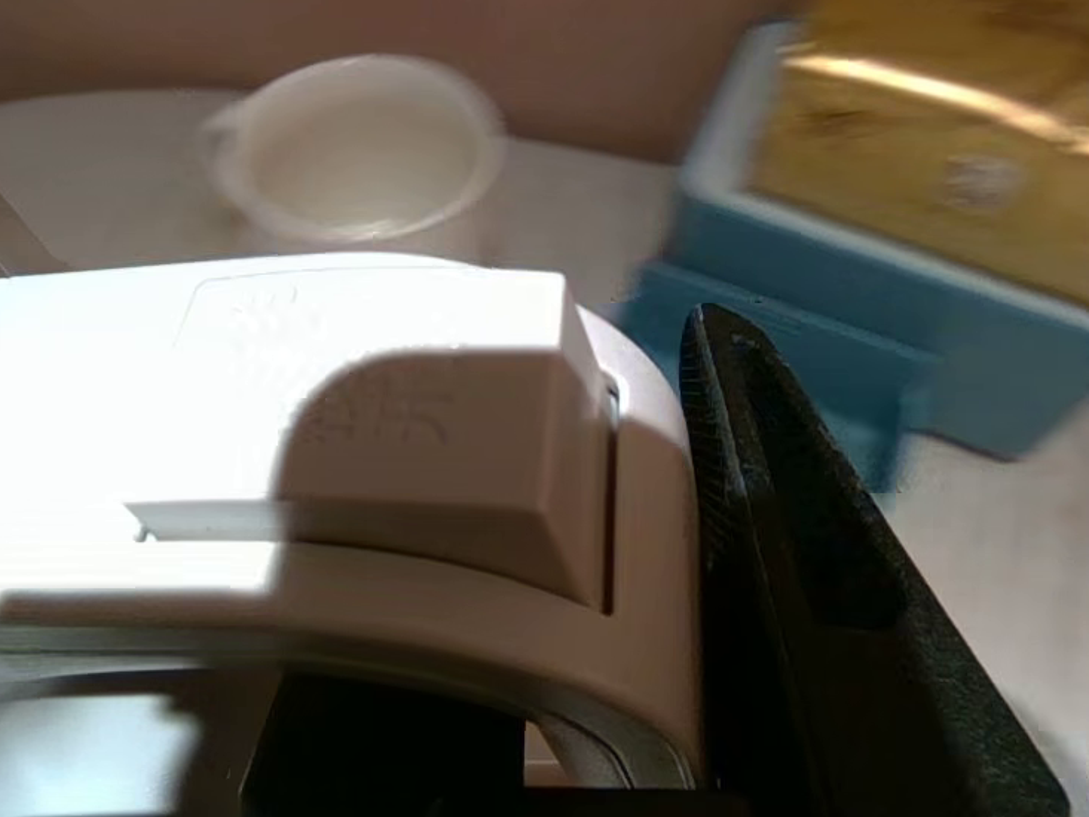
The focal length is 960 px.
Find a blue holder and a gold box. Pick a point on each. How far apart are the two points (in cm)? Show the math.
Blue holder: at (901, 331), depth ≈ 34.3 cm
Gold box: at (999, 109), depth ≈ 27.8 cm
Difference in the image plane ≈ 6.3 cm
Depth difference = 34.3 − 27.8 = 6.5 cm
Total distance = √(difference in the image plane² + depth difference²) = √(6.3² + 6.5²) = 9.1 cm
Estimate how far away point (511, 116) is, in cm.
47.3
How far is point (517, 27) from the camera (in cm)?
43.1
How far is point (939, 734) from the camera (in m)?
0.065
